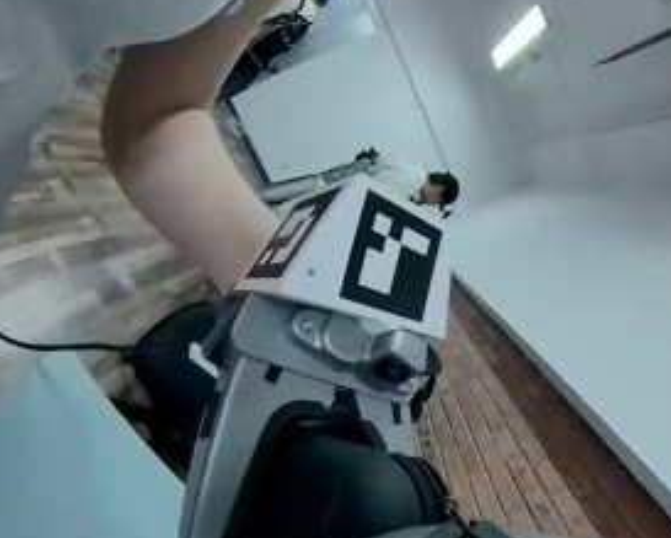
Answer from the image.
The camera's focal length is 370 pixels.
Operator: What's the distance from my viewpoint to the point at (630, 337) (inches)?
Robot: 28 in.
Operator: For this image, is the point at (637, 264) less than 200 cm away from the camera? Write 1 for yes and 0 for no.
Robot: 1
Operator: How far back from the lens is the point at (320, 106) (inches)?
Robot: 154 in.
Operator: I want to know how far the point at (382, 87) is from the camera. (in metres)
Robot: 3.89 m.
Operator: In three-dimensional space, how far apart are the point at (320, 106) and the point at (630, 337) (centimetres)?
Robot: 379 cm.
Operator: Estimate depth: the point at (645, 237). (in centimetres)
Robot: 112 cm.
